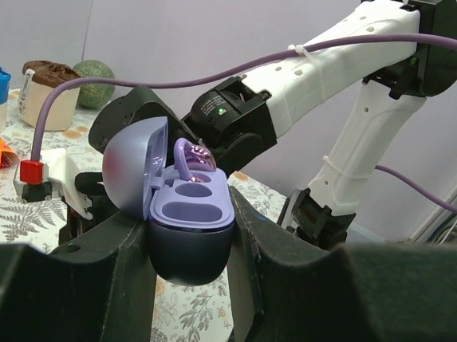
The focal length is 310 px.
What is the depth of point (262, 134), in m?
0.302
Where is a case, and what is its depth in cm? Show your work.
Position in the image: (188, 214)
Opposite edges: (129, 126), (221, 271)
Size in the image = sqrt((221 - 129)^2 + (271 - 126)^2) = 172 px
True size ≈ 5.6 cm
Distance from the camera = focal length * true size / size in the image = 310 * 5.6 / 172 = 10.1 cm
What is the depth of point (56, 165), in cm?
28.5
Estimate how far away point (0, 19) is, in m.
0.702
